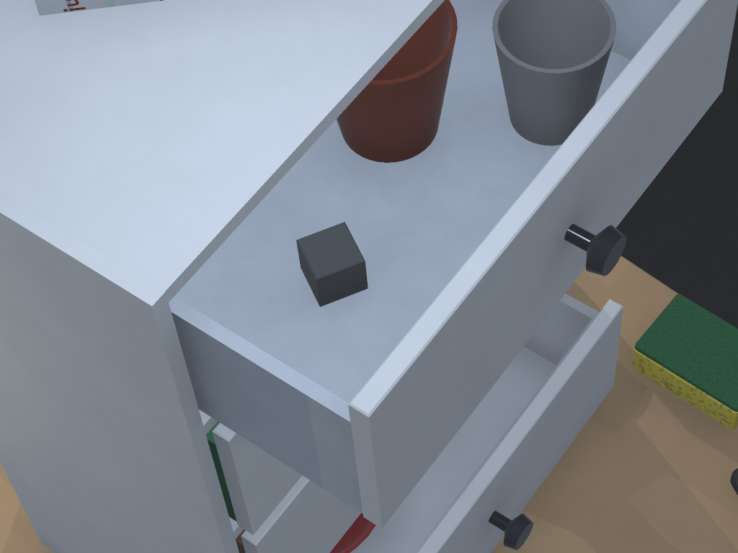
Question: what depth is the cup near 552,45 at
Measure in centimetres.
Answer: 103.0 centimeters

Question: Find the distance between point 504,381 and the camera. Measure in centimetres.
Answer: 140.6 centimeters

Question: In this picture, how far from the camera is the block near 332,264 in centimetres?
Answer: 95.6 centimeters

Question: Report the depth value at point 674,284. Measure in centimetres.
Answer: 250.3 centimeters

Question: How far does the camera sit from point 133,420 in centimetres?
Answer: 97.6 centimeters

